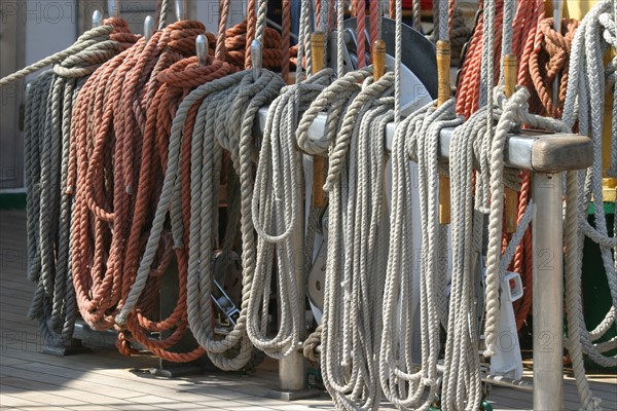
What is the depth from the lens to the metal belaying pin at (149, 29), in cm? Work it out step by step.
Edge pixels: (148, 15), (148, 40)
Physical size across the line of sight ≈ 9.7 cm
Size in the image = 40 - 15 = 25 px
Focal length ≈ 2050 px
Depth = focal length * physical size / size in the image = 2050 * 9.7 / 25 = 795.4 cm
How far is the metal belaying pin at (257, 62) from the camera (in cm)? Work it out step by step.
Edge pixels: (256, 38), (256, 80)
Physical size across the line of sight ≈ 14.5 cm
Size in the image = 80 - 38 = 42 px
Depth = focal length * physical size / size in the image = 2050 * 14.5 / 42 = 707.7 cm
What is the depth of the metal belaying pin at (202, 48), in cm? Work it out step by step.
Edge pixels: (201, 34), (201, 66)
Physical size across the line of sight ≈ 11.5 cm
Size in the image = 66 - 34 = 32 px
Depth = focal length * physical size / size in the image = 2050 * 11.5 / 32 = 736.7 cm
